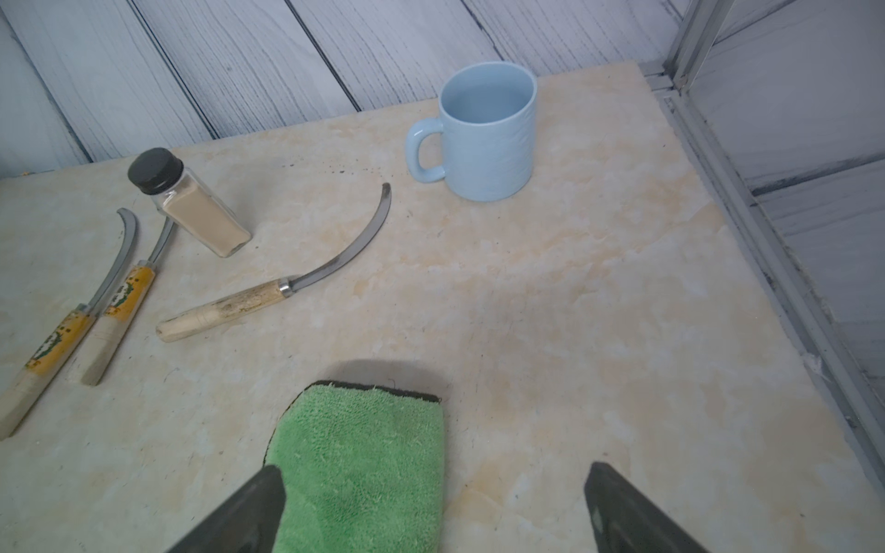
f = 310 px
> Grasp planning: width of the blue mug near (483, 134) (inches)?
4.5 in
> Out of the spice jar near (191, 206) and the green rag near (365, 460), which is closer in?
The green rag
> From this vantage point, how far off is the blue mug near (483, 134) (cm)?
26.6 cm
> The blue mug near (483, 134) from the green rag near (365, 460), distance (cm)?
25.6 cm
